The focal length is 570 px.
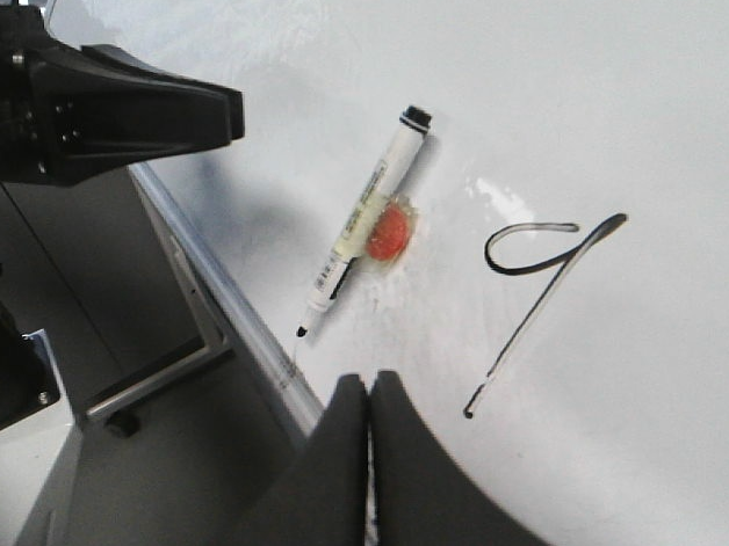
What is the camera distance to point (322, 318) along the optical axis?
28.9cm

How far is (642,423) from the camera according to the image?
0.188 m

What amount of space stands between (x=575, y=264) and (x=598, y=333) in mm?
26

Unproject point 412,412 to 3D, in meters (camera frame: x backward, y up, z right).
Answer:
(-0.091, -0.022, 0.008)

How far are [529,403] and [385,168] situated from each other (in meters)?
0.119

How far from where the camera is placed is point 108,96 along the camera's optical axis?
9.47 inches

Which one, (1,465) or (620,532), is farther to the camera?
(1,465)

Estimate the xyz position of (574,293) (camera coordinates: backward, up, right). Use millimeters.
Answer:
(-206, -8, 76)

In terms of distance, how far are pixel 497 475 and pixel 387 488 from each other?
0.158m

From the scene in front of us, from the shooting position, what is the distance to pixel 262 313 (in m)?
0.318

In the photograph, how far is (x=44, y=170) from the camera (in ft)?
0.795

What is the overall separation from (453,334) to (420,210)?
0.058 m

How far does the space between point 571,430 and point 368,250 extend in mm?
120

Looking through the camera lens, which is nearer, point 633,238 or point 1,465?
point 633,238

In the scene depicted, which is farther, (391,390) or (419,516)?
(391,390)

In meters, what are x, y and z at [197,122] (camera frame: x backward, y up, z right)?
(-0.250, 0.066, -0.073)

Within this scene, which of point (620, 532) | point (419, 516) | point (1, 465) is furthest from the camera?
point (1, 465)

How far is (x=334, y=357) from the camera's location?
280mm

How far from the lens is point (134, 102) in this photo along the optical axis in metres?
0.242

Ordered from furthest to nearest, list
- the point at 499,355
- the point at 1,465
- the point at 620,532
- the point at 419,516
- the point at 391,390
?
the point at 1,465
the point at 499,355
the point at 620,532
the point at 391,390
the point at 419,516

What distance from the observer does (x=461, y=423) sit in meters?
0.233

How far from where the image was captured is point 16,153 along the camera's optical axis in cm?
23.5
